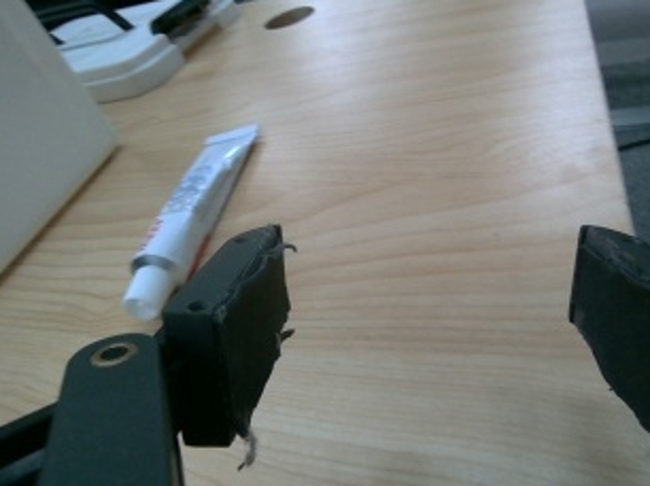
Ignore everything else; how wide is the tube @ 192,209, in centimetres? 2.2
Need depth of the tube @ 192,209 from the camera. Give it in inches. 7.9
